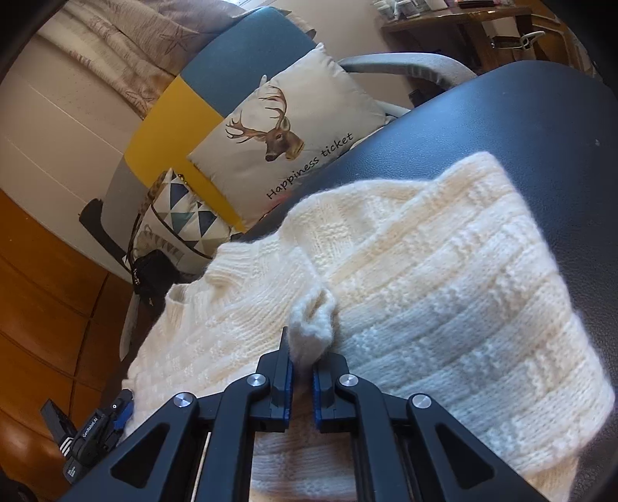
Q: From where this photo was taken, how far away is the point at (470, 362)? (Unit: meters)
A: 0.061 meters.
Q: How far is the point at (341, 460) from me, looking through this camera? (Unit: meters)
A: 0.073 meters.
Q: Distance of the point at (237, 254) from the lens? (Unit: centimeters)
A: 20.4 centimeters.
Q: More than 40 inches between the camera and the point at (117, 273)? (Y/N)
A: Y.
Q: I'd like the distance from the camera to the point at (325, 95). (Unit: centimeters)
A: 46.4 centimeters.
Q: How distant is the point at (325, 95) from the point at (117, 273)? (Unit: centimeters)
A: 153.2 centimeters.
